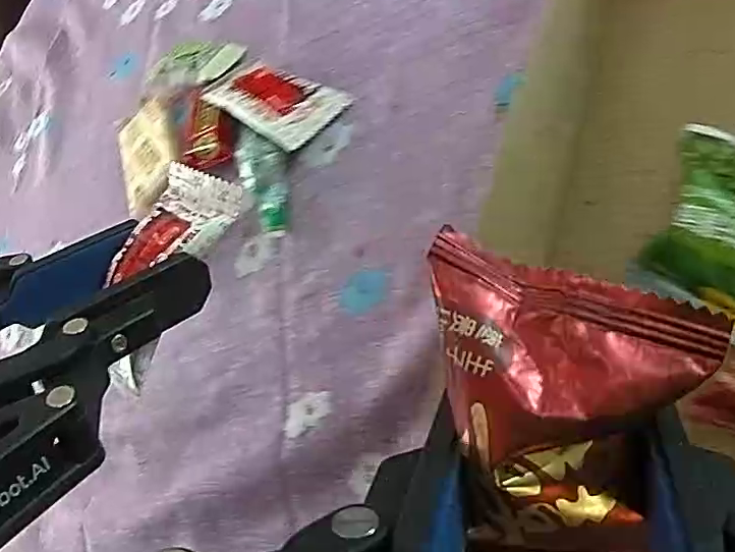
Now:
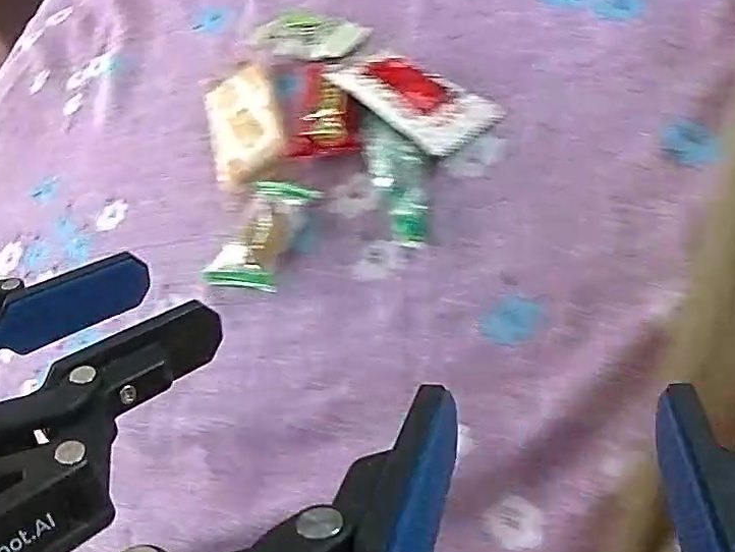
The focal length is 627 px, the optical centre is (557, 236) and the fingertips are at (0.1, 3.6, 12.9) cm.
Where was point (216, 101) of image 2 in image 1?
[125, 138]
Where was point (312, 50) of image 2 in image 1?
[196, 76]
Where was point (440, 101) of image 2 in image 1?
[296, 100]
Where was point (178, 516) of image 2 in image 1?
[119, 510]
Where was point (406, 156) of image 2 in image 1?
[267, 155]
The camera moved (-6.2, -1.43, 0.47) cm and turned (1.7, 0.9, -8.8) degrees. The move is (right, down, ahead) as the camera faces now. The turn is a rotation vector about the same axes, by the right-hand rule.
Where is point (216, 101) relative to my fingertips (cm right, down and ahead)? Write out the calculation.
Same point in image 1: (125, 138)
Lens distortion: too large to triangulate
Depth by eye: about 28.5 cm
Right of the camera: about -17.7 cm
Down from the camera: about -7.0 cm
From the fingertips = (right, down, depth) - fingertips = (-17.7, -7.0, 28.5) - (0.1, 3.6, 12.9) = (-17.8, -10.6, 15.6) cm
Is that point where the fingertips would close? no
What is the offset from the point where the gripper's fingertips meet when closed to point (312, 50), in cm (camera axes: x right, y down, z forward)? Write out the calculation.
Same point in image 1: (196, 76)
Lens distortion: too large to triangulate
Depth by eye: about 28.6 cm
Right of the camera: about -12.2 cm
Down from the camera: about -9.3 cm
From the fingertips = (right, down, depth) - fingertips = (-12.2, -9.3, 28.6) - (0.1, 3.6, 12.9) = (-12.3, -12.9, 15.7) cm
Is that point where the fingertips would close? no
